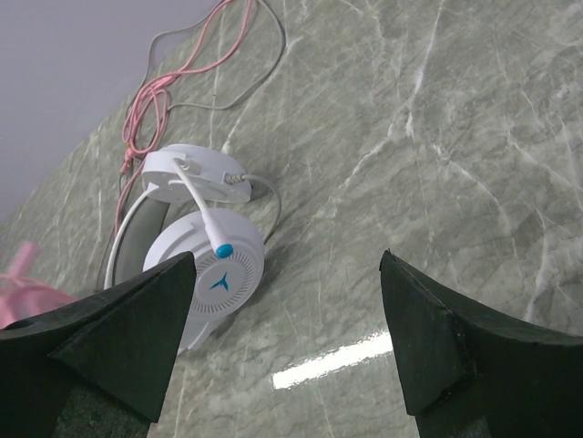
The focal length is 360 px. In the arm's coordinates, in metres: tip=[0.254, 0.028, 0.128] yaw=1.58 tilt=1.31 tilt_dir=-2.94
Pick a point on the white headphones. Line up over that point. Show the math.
White headphones: pixel (225, 242)
Where the gripper would land: (401, 299)
Error right in the image ≈ -0.050 m
Error up in the image ≈ 0.019 m
Image right, in the arm's axes = (cos(yaw), sin(yaw)) = (cos(1.58), sin(1.58)) = (-0.009, 1.000)
Image up, in the arm's axes = (-sin(yaw), cos(yaw)) = (-1.000, -0.009)
Move = error right × image right + error up × image up = -0.050 × (-0.009, 1.000) + 0.019 × (-1.000, -0.009) = (-0.019, -0.050) m
New position = tip + move = (0.254, 0.028) + (-0.019, -0.050) = (0.235, -0.022) m
Length of the move = √((-0.019)² + (-0.050)²) = 0.053 m
Lined up to begin with (within 0.02 m)? 0.053 ≥ 0.02, so no
